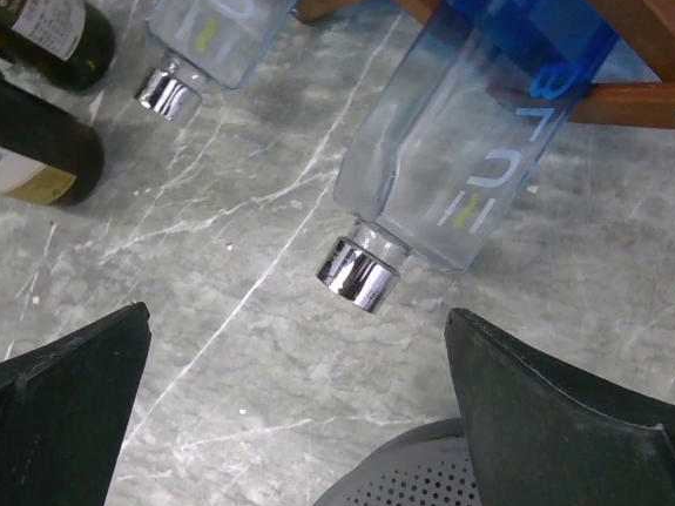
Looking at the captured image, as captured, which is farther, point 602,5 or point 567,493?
point 602,5

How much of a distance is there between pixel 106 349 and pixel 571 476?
97 millimetres

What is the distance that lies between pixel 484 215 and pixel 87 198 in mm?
309

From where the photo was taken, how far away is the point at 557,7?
8.15 inches

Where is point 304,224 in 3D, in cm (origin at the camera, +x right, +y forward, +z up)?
(-2.1, 32.7, 1.8)

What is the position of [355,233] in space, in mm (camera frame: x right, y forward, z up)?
(8, 230, 9)

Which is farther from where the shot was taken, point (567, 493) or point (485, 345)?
point (485, 345)

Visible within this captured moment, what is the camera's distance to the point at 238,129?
355 mm

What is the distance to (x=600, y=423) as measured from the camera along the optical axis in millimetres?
69

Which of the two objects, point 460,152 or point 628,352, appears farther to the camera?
point 628,352

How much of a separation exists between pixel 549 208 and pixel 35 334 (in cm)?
37.7

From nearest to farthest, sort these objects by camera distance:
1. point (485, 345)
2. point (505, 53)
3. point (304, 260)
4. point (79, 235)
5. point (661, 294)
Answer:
point (485, 345) < point (505, 53) < point (661, 294) < point (304, 260) < point (79, 235)

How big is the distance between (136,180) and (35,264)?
0.373 feet

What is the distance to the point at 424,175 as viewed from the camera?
206 millimetres

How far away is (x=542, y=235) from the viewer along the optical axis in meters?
0.281

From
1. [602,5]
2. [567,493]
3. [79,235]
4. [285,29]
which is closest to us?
[567,493]

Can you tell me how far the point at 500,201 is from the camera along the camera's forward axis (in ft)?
0.743

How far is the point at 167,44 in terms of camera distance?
26.4 cm

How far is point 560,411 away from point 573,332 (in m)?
0.210

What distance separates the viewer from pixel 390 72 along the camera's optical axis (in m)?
0.325

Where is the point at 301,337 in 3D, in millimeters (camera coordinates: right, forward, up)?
(-23, 316, -52)

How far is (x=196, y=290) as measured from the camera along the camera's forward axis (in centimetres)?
34.5

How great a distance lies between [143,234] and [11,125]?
0.109 metres
